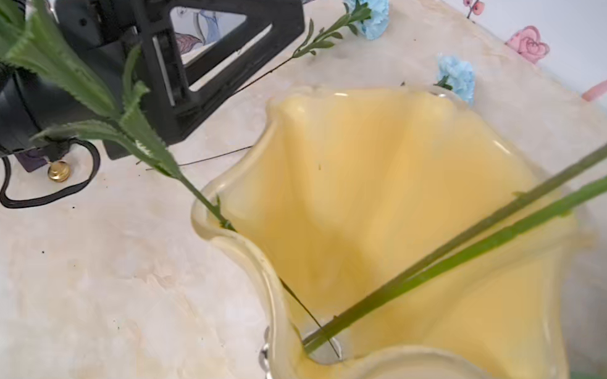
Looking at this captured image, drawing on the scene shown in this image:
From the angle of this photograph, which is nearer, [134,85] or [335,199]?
[134,85]

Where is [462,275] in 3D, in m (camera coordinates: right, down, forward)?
(0.072, 0.039, 0.219)

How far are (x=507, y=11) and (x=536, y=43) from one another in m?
0.052

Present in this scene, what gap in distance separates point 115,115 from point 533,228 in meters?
0.170

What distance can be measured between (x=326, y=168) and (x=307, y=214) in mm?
31

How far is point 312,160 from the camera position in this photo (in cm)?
22.4

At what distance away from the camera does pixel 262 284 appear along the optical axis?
5.97 inches

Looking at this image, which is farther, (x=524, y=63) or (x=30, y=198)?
(x=524, y=63)

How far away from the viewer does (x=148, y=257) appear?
0.394 metres

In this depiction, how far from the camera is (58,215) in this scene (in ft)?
1.342

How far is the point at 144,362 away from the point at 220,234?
242 mm

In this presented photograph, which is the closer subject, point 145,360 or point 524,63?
point 145,360

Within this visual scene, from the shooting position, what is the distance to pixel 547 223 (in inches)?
7.42

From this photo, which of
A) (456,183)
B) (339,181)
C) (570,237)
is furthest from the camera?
(339,181)

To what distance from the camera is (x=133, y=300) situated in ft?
1.209

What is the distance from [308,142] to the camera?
219mm

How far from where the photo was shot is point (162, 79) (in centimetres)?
16.4

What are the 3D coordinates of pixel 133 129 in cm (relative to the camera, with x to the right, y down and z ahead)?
(-6.5, -2.2, 14.8)

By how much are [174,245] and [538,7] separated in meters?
0.494

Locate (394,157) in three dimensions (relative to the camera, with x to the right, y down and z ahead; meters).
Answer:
(0.043, -0.015, 0.228)

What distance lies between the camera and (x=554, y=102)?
21.82 inches

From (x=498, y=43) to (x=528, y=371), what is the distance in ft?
1.765

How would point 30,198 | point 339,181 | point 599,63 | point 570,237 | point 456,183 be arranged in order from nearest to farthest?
point 570,237
point 456,183
point 339,181
point 30,198
point 599,63
